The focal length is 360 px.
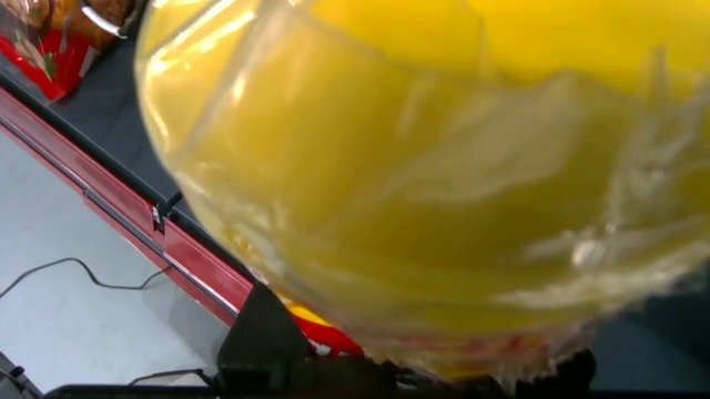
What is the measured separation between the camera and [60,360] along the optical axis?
107.8 cm

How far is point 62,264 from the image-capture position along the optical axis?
46.79 inches

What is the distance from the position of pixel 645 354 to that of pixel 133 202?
40.8cm

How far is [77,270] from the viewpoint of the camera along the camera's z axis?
1.18 metres

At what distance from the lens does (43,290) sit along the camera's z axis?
115.6 cm

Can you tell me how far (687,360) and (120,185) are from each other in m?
0.45

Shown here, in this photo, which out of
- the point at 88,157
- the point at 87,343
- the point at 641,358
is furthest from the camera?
the point at 87,343

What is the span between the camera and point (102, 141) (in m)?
0.33

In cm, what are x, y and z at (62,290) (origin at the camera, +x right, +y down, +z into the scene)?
(-92.5, 28.5, 115.7)

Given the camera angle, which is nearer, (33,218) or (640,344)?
(640,344)

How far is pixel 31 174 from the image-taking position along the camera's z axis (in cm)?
131.1

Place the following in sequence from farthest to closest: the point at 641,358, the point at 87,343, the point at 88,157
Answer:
the point at 87,343
the point at 88,157
the point at 641,358

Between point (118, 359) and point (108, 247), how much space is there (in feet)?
1.18

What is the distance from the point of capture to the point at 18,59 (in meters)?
0.36

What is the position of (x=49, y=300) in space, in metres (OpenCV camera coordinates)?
(-0.955, 0.313, 1.144)

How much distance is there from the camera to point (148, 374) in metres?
1.07

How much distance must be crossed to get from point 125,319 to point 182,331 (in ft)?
0.61

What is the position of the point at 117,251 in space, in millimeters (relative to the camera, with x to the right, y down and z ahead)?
(-785, 166, 1206)

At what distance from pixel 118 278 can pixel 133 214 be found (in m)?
1.06

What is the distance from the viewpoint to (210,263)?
0.28 meters

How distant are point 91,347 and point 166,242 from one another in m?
1.09

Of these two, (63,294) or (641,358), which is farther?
(63,294)

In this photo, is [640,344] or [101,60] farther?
[101,60]
